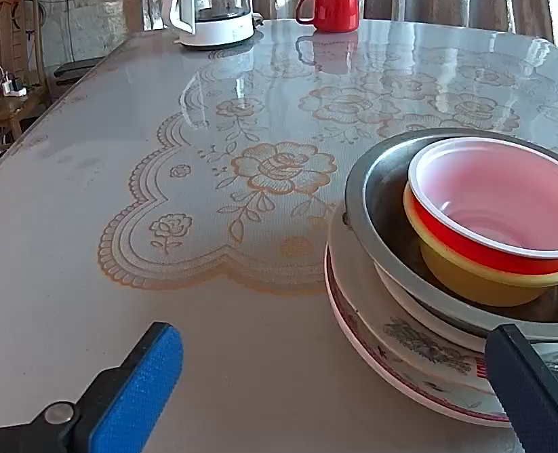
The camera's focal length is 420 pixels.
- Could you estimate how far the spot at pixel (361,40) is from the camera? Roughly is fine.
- 27 inches.
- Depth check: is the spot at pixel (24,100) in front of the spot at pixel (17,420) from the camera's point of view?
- No.
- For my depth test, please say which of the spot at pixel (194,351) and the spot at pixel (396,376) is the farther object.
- Probably the spot at pixel (194,351).
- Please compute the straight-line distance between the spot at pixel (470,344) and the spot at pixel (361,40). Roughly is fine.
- Just about 25 inches.
